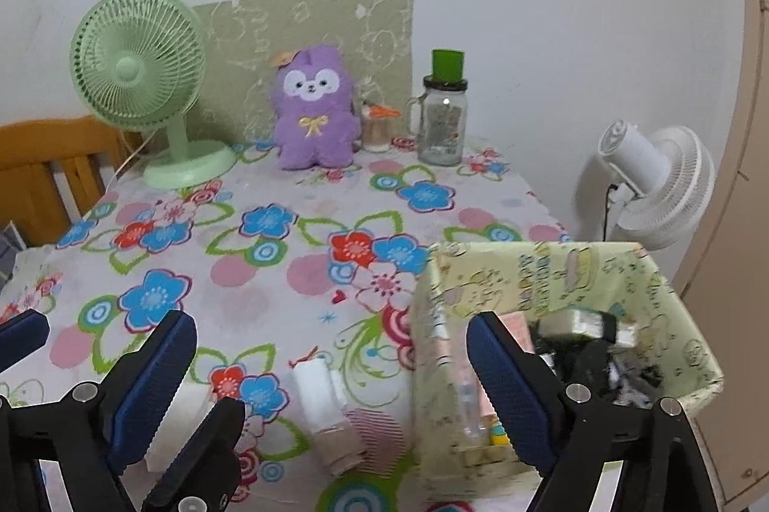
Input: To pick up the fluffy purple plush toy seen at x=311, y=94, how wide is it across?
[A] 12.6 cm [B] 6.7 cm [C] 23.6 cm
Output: [A] 12.6 cm
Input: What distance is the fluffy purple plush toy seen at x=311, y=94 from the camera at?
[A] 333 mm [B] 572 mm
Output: [B] 572 mm
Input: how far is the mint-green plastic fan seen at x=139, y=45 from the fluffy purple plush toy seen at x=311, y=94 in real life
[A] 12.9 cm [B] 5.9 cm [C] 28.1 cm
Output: [C] 28.1 cm
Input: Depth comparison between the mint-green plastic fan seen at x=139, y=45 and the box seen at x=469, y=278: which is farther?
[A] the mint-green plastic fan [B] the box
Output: [A] the mint-green plastic fan
